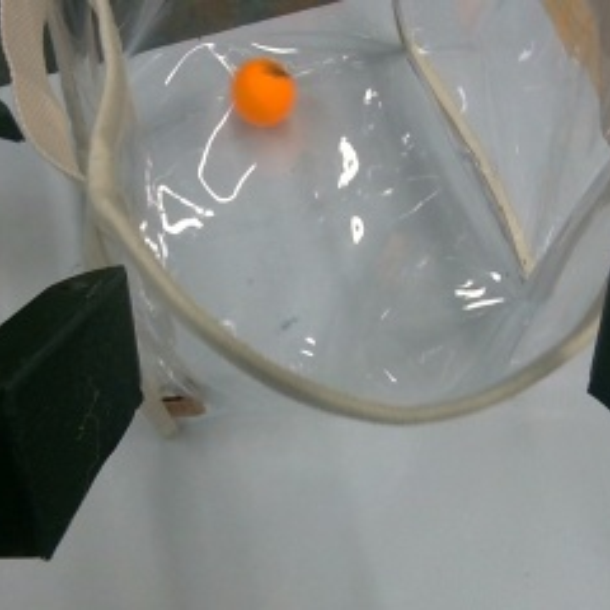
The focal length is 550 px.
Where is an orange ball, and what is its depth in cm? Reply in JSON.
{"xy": [263, 87], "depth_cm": 36.0}
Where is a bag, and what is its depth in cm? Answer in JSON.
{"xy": [369, 247], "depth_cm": 34.6}
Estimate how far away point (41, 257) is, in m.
0.35
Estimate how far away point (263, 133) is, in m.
0.37
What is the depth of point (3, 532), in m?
0.07
